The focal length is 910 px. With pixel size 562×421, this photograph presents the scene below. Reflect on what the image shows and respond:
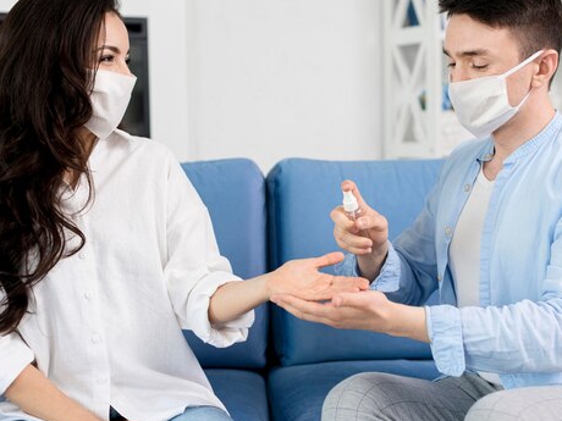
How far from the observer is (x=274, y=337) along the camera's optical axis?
6.44 feet

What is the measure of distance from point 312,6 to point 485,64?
1934mm

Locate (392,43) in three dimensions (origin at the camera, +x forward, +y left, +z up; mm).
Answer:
(3298, -406, 608)

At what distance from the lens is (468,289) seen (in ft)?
4.96

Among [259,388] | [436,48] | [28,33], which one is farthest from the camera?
[436,48]

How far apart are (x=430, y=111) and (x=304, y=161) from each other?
1208mm

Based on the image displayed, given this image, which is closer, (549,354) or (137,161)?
(549,354)

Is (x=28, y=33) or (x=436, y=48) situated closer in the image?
(x=28, y=33)

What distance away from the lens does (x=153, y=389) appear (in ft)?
4.79

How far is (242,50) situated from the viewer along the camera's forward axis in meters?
3.27

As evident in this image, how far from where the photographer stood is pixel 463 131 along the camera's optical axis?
10.5 feet

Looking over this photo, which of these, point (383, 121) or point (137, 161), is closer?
point (137, 161)

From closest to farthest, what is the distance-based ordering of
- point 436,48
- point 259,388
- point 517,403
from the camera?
point 517,403 → point 259,388 → point 436,48

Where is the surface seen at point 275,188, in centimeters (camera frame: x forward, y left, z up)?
(198, 1, 5)

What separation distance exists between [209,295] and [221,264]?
12cm

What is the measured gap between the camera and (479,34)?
146 centimetres

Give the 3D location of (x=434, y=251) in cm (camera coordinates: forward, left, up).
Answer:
(166, -28, -8)

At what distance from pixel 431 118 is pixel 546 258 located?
5.80ft

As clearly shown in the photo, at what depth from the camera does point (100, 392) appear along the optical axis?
1415mm

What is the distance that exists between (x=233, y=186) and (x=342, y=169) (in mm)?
249

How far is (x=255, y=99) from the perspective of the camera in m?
3.31

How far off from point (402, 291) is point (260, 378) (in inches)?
16.2

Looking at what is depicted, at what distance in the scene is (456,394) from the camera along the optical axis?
150cm
